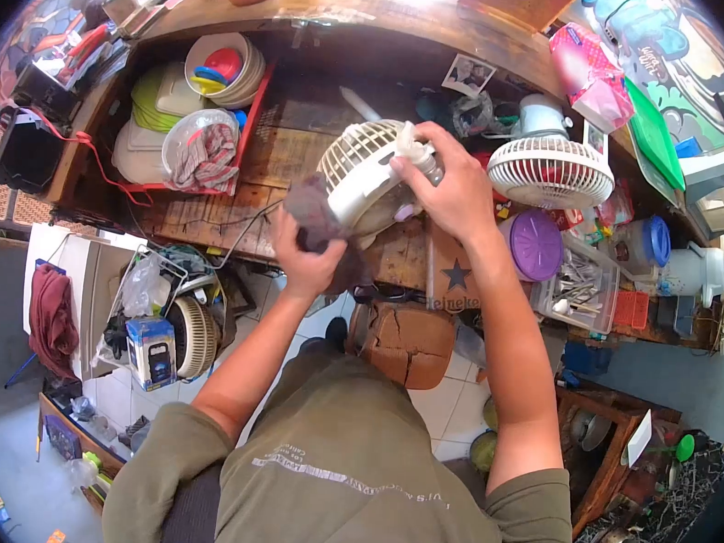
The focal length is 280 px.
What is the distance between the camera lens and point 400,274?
1.886 ft

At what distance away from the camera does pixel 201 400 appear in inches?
12.45

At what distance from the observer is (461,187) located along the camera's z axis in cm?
28.3

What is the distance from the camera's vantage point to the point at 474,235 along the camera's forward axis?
28.6 centimetres

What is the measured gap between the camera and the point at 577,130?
335 millimetres

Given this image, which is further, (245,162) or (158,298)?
(158,298)

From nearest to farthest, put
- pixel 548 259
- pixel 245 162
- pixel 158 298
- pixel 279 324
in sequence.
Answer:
1. pixel 279 324
2. pixel 548 259
3. pixel 245 162
4. pixel 158 298

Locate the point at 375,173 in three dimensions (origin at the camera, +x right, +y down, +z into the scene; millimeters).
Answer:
(15, -114, 313)

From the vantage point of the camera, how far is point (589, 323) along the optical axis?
0.587 metres

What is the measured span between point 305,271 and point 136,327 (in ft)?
1.842

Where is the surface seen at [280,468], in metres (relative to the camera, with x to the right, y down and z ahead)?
(-0.069, 0.165, 0.188)

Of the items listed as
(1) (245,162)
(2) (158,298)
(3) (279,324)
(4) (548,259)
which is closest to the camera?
(3) (279,324)

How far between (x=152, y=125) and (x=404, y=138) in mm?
510

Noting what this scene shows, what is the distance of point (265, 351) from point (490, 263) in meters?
0.302

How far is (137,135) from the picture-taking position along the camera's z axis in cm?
38.8

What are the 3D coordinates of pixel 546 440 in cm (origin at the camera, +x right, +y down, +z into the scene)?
(21.5, 19.3, 23.0)

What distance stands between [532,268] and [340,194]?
39.3 centimetres

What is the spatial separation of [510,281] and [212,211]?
575mm

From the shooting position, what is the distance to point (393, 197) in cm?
41.0

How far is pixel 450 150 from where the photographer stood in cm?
28.0

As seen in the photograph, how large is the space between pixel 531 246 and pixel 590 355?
1476mm
